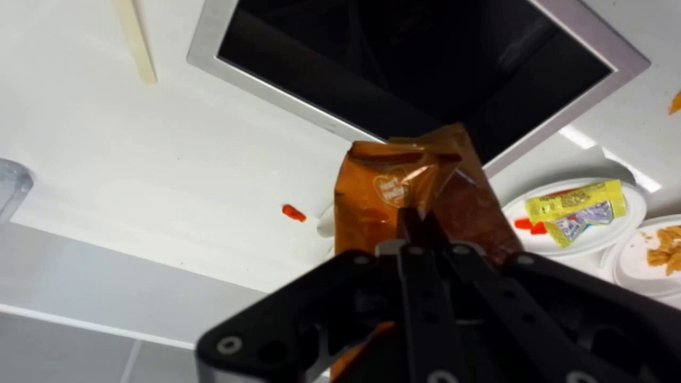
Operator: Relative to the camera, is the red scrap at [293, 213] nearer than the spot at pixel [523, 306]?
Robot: No
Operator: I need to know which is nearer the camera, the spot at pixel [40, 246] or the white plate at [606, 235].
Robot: That would be the white plate at [606, 235].
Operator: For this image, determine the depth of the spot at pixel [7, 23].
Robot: About 280mm from the camera.
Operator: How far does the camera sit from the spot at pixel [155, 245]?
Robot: Maybe 513mm.
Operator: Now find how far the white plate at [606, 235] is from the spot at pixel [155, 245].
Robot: Somewhere around 539mm.
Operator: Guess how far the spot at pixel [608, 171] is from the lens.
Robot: It's about 368mm away.
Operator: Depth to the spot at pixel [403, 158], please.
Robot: The camera is 169mm from the spot at pixel [403, 158].
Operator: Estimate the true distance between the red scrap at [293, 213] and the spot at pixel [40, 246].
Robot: It's about 333mm.
